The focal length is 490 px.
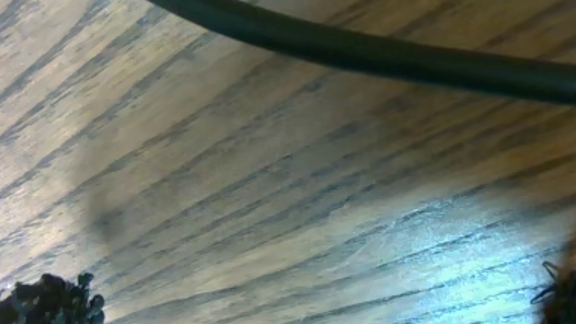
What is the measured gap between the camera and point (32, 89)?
0.10 metres

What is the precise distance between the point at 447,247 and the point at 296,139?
0.04 metres

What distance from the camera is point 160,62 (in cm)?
9.4

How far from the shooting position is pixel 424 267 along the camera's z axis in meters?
0.10

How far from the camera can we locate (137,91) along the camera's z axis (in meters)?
0.10

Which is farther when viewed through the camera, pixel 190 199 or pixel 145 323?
pixel 145 323

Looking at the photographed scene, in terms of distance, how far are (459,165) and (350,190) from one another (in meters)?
0.02

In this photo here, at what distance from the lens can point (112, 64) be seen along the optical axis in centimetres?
9.7

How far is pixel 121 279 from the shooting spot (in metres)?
0.12

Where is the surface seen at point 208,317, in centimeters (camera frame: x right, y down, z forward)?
(-1.9, 3.7, 12.2)

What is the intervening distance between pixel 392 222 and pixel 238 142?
3.5cm

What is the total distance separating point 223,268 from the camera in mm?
114

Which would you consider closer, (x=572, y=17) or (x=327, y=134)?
(x=572, y=17)

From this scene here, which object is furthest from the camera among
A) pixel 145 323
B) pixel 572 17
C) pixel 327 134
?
pixel 145 323

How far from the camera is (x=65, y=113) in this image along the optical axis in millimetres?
105

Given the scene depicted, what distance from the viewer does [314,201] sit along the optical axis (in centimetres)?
10.0

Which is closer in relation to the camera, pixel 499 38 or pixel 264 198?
pixel 499 38

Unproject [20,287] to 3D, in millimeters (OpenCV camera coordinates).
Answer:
(-68, 32, 132)

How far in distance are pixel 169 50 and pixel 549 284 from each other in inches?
3.44

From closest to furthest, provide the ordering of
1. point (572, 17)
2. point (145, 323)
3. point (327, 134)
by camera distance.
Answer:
1. point (572, 17)
2. point (327, 134)
3. point (145, 323)

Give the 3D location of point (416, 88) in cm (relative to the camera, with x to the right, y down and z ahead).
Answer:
(2.3, -1.3, 8.5)

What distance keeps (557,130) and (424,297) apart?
45mm
